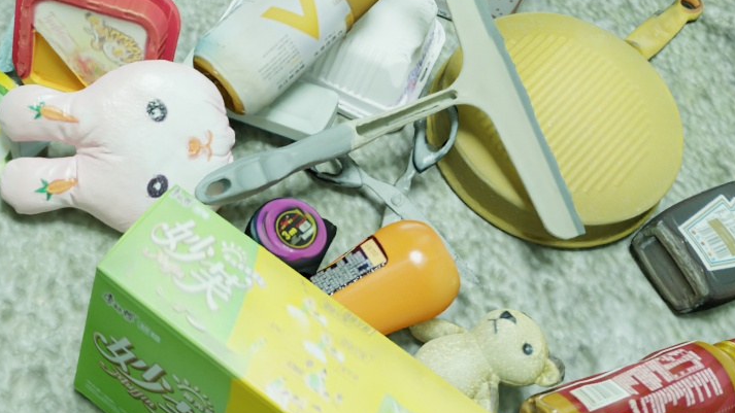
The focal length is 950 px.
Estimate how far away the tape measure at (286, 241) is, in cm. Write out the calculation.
Endpoints: (257, 208), (324, 256)
Real size ≈ 5.6 cm
Size in the image = sqrt((324 - 257)^2 + (256 - 208)^2) = 82 px
Distance from the camera = focal length * real size / size in the image = 950 * 5.6 / 82 = 64.9 cm
